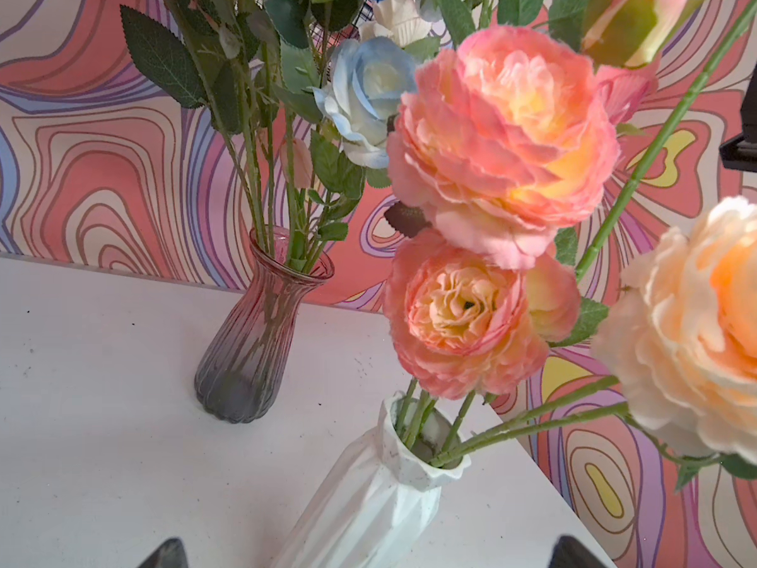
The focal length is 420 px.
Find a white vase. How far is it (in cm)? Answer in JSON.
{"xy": [375, 504], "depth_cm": 28.0}
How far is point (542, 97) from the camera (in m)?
0.137
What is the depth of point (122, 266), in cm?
66.6
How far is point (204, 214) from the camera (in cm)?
68.4
